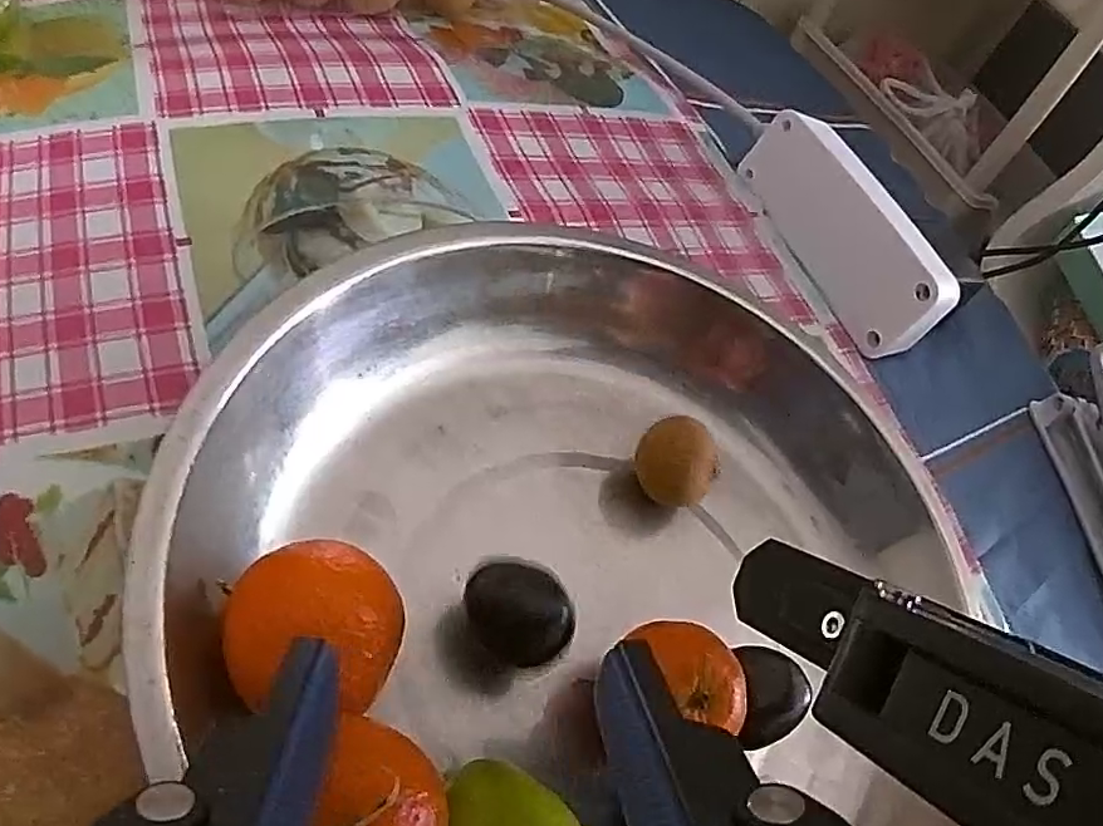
<question>Measure the width of the small brown fruit @ <675, 456> from the image. Give it in millimeters. A rough figure will do.</question>
<answer>Edge to edge, the small brown fruit @ <675, 456> spans 24 millimeters.</answer>
<question>Estimate the distance that separates the metal bowl @ <445, 404> and the small brown fruit @ <675, 456>. Give it in millimeters. A rough figure will do.</question>
<answer>Measured point to point, the metal bowl @ <445, 404> and the small brown fruit @ <675, 456> are 66 millimeters apart.</answer>
<question>Need depth of the metal bowl @ <445, 404> from the camera. Give it in millimeters. A rough figure will do.</question>
<answer>Judging by eye, the metal bowl @ <445, 404> is 213 millimeters from the camera.</answer>
<question>Say the depth of the small brown fruit @ <675, 456>. Give it in millimeters. A rough figure will do.</question>
<answer>The scene depth at the small brown fruit @ <675, 456> is 210 millimeters.</answer>
